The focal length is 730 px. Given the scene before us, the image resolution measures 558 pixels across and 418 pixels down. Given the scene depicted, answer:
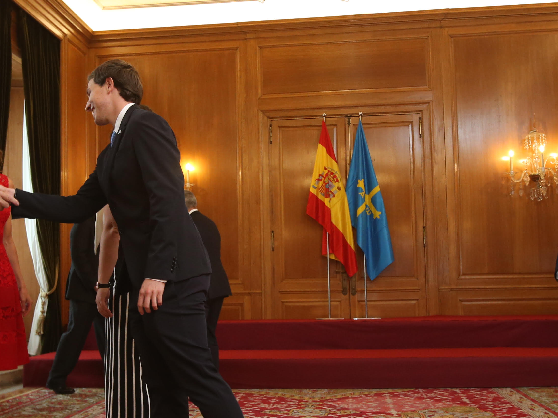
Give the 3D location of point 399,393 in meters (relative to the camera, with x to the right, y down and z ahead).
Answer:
(0.94, 1.44, 5.67)

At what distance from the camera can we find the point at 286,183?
8299 millimetres

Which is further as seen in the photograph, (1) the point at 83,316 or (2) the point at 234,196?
(2) the point at 234,196

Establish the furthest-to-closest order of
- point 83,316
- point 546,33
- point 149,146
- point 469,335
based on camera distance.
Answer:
point 546,33 → point 469,335 → point 83,316 → point 149,146

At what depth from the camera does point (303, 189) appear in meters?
8.27

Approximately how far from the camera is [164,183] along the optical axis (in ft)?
7.88

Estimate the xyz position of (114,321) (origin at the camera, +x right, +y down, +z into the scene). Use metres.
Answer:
(-0.65, 0.44, 2.83)

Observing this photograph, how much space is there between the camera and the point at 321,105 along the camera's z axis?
326 inches

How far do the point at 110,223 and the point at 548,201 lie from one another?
6.14 meters

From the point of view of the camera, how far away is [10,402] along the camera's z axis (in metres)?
5.38

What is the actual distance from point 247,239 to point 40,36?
3.07 meters

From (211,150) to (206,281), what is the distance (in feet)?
19.6

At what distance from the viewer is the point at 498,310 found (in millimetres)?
7883

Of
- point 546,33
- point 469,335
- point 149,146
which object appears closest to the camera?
point 149,146

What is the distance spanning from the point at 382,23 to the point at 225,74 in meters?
1.87

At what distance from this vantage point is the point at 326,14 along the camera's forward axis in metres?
8.45

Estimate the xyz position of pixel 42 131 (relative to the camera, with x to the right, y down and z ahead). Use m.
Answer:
(-2.40, -0.78, 7.33)

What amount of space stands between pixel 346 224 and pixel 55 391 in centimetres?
358

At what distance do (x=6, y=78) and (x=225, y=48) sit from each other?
110 inches

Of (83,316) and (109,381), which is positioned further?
(83,316)

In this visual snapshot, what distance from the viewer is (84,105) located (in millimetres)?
8839

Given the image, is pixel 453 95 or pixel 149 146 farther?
pixel 453 95

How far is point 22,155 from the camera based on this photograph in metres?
8.46
